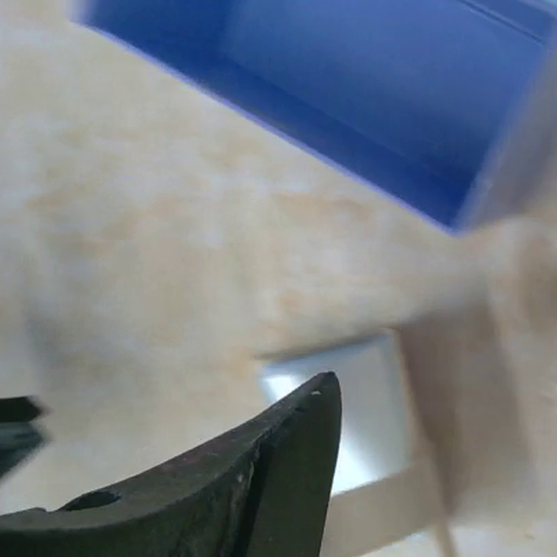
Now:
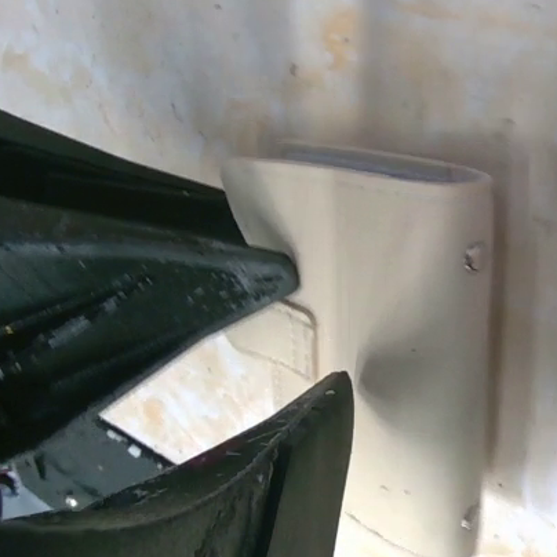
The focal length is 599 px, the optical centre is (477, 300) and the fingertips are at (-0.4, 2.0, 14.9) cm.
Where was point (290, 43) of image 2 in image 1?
[261, 310]
